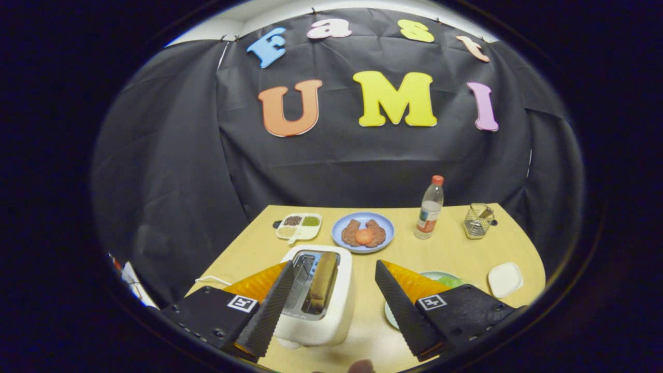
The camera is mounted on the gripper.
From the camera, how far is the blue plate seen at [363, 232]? 51.5 cm.
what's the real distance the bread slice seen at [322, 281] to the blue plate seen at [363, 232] 36.9 cm.
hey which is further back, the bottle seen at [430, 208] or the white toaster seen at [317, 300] The bottle.
